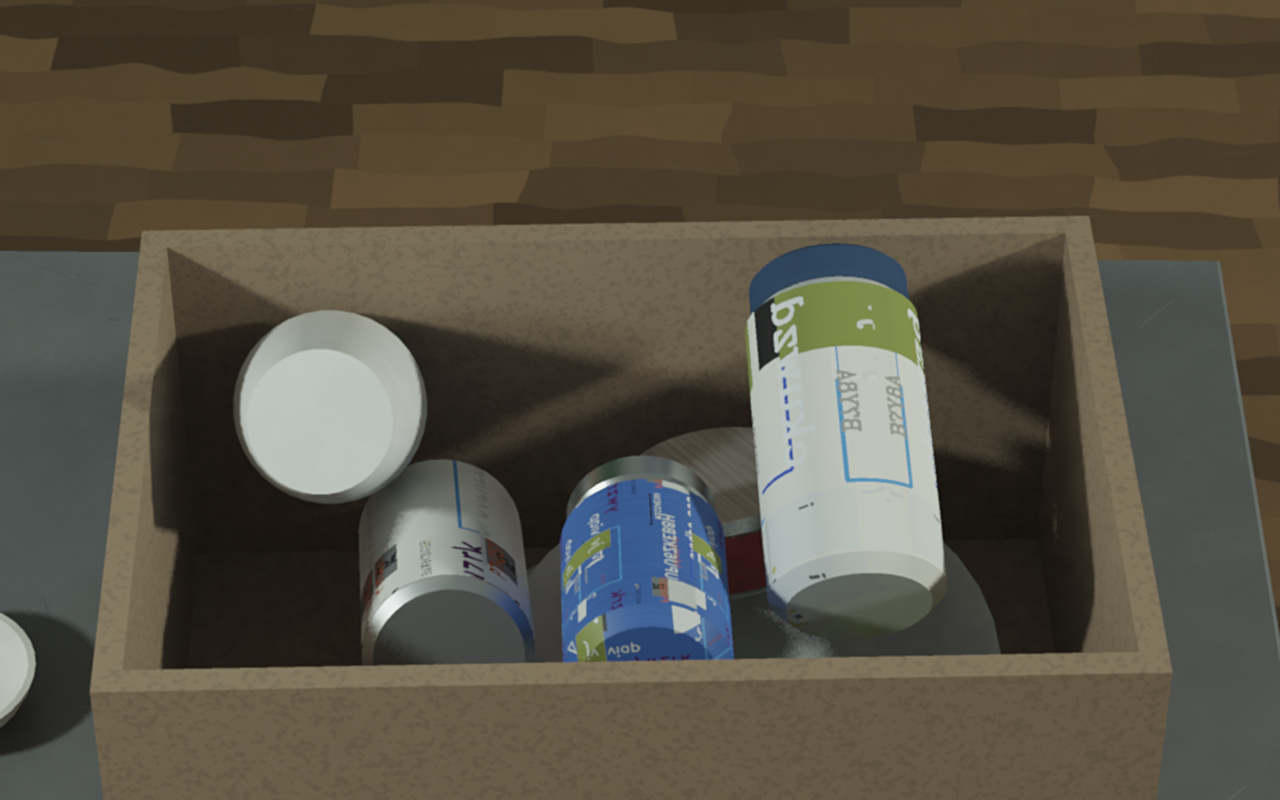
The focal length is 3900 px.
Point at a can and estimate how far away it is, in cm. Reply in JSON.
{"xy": [443, 570], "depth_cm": 147.8}
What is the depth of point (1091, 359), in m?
1.50
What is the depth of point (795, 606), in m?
1.46
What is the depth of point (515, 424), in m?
1.62
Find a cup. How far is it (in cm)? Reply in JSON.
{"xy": [330, 406], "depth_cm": 146.5}
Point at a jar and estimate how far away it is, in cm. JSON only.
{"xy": [644, 566], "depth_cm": 143.4}
